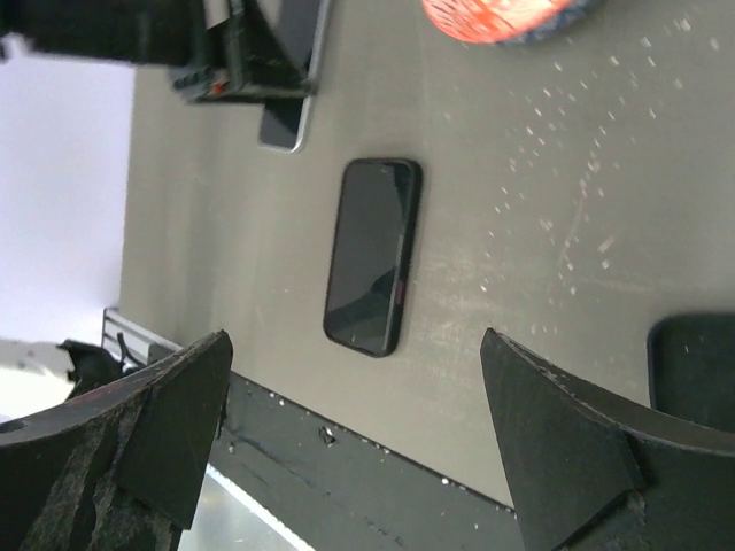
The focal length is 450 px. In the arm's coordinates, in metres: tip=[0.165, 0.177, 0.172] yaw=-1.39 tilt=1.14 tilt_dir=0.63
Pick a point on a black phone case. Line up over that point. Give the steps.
Black phone case: at (417, 175)
Where the gripper would land: (544, 331)
Offset right in the image ≈ -0.083 m
Offset up in the image ≈ 0.111 m
Image right, in the arm's axes = (cos(yaw), sin(yaw)) = (cos(-1.39), sin(-1.39)) = (0.180, -0.984)
Image up, in the arm's axes = (-sin(yaw), cos(yaw)) = (0.984, 0.180)
Move = offset right × image right + offset up × image up = -0.083 × (0.180, -0.984) + 0.111 × (0.984, 0.180) = (0.094, 0.102) m
New position = tip + move = (0.165, 0.177) + (0.094, 0.102) = (0.259, 0.279) m
Length of the move = √(0.094² + 0.102²) = 0.139 m
Lined up to begin with (within 0.02 m)? 0.139 ≥ 0.02, so no
